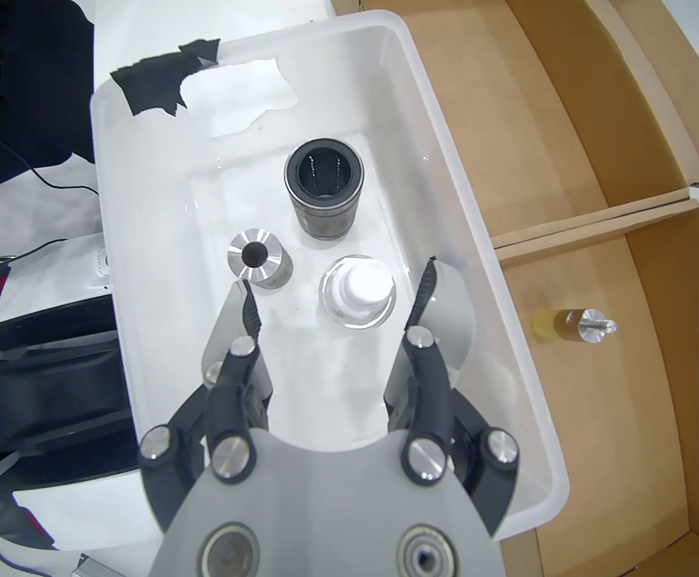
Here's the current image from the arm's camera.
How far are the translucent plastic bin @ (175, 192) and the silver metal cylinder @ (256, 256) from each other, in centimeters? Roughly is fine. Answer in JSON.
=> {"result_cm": 12}
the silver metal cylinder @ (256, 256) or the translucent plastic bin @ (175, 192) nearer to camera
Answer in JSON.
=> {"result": "silver metal cylinder"}
